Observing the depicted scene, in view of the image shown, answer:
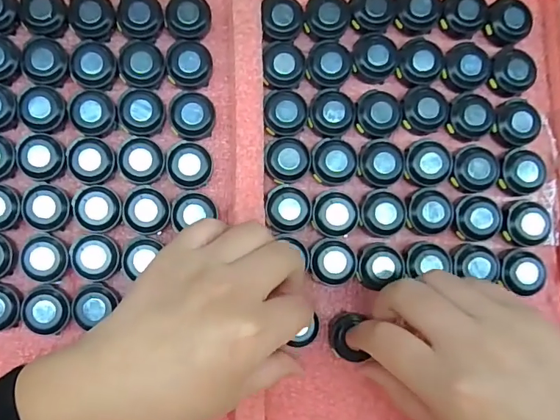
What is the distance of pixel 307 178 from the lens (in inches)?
12.10

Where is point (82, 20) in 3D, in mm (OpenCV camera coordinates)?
(-125, -120, 277)

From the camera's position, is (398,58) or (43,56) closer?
(43,56)

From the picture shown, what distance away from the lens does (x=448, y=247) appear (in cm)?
31.4

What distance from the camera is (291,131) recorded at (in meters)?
0.300

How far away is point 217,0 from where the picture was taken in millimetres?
308

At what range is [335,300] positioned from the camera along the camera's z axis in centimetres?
30.2

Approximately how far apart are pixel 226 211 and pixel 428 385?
0.497 feet

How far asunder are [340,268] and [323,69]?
12.9 cm

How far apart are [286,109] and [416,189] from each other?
99mm

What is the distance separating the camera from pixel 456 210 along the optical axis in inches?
12.23

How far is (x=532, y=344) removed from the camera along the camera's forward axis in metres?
0.226

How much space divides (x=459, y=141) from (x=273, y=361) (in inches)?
7.56

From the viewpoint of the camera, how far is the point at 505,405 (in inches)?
8.44

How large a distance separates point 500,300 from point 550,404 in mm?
50

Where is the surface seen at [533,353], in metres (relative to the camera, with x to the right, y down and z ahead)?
(0.115, 0.067, 0.224)

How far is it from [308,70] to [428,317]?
0.169 m

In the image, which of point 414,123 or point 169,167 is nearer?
point 169,167

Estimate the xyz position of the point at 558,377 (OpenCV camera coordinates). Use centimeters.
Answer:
(12.5, 7.7, 22.1)

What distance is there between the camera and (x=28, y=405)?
19.2 centimetres

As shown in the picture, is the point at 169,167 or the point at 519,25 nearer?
the point at 169,167
